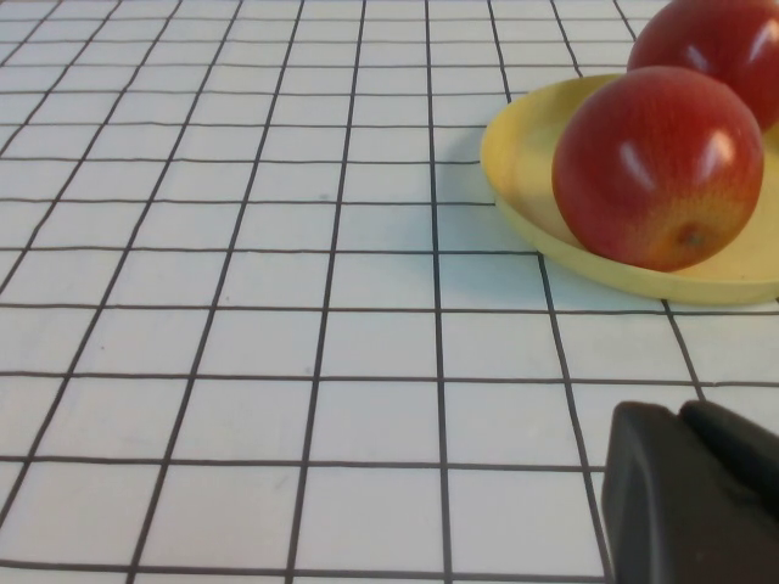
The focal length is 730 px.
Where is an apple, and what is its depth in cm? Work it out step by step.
Location: (659, 163)
Edges: (557, 144), (760, 189)
Span in the image = sqrt((760 - 557)^2 + (189 - 144)^2) = 208 px
True span ≈ 8.0 cm
Depth = focal length * true span / span in the image = 730 * 8.0 / 208 = 28.1 cm
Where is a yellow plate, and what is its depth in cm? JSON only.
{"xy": [520, 139], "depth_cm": 39.8}
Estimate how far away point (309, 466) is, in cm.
25.3
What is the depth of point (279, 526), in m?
0.236
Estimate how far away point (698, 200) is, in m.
0.274
